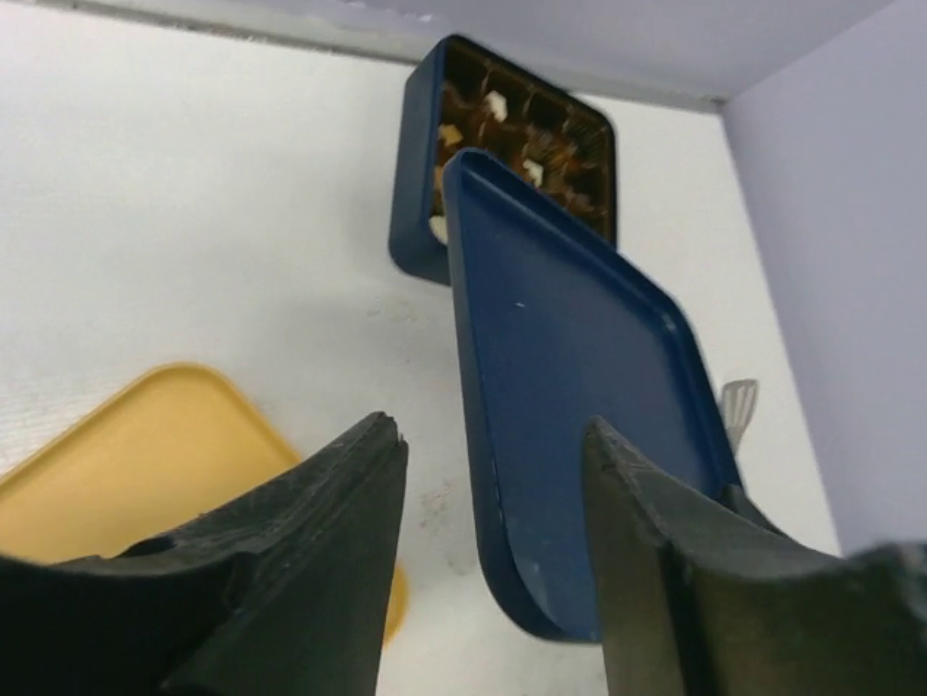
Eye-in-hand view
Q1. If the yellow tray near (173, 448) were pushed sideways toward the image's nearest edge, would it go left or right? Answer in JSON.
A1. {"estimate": "left"}

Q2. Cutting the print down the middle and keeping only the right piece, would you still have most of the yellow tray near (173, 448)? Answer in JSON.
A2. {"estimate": "no"}

